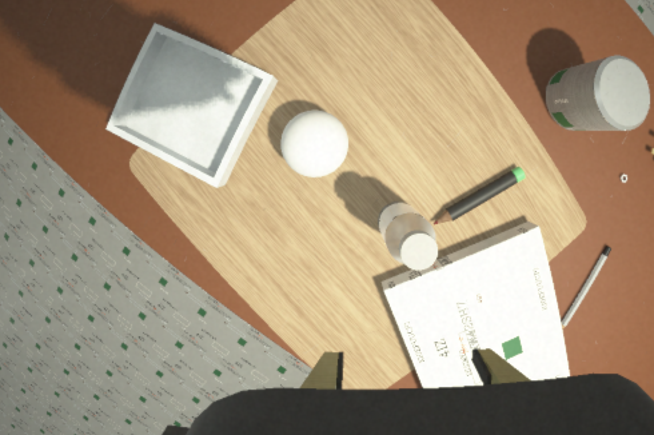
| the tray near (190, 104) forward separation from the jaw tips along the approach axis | 31.2 centimeters |
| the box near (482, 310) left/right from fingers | 12.7 centimeters to the right |
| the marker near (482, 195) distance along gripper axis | 30.9 centimeters |
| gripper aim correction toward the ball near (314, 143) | 5.6 centimeters to the left and 7.1 centimeters up |
